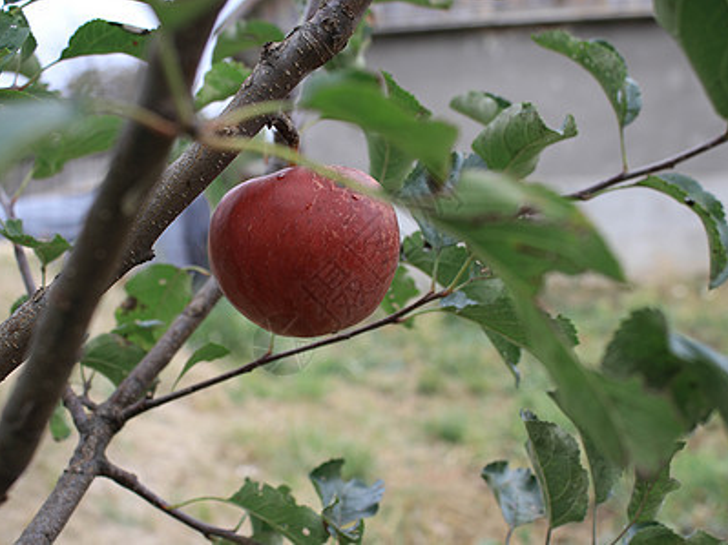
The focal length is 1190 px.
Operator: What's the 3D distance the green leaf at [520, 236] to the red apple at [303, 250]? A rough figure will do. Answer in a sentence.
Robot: The straight-line distance between the green leaf at [520, 236] and the red apple at [303, 250] is 138 millimetres.
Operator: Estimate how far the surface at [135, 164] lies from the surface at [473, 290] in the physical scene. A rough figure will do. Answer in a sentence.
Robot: Measured point to point, the surface at [473, 290] and the surface at [135, 164] are 232 millimetres apart.
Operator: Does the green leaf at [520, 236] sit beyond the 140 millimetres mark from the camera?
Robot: Yes.
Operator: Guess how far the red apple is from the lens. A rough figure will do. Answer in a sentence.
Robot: Along the camera's viewing axis, the red apple is 472 millimetres out.
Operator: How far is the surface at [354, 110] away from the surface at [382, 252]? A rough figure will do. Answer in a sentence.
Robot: The vector from the surface at [354, 110] to the surface at [382, 252] has a length of 154 millimetres.
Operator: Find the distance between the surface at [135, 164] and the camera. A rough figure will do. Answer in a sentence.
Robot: The surface at [135, 164] has a depth from the camera of 331 millimetres.
